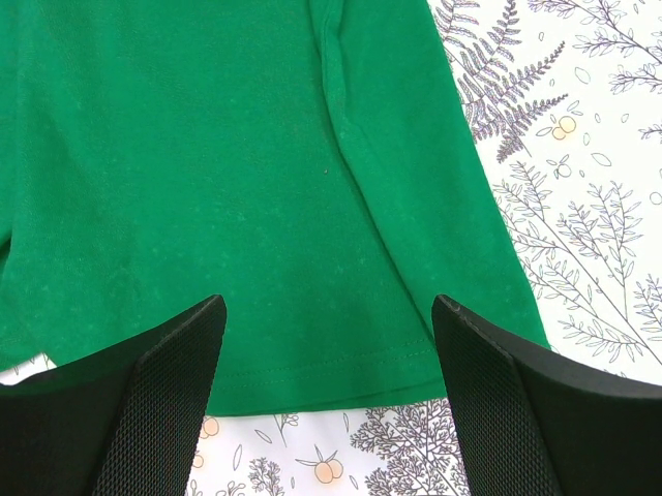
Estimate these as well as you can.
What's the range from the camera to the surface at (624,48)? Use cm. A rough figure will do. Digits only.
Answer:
21
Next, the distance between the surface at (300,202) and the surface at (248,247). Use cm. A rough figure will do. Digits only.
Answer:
4
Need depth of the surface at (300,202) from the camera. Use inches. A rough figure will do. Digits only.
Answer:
9
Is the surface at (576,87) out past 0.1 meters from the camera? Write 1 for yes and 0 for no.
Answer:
1
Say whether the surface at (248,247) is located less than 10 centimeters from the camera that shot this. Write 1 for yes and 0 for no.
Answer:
0
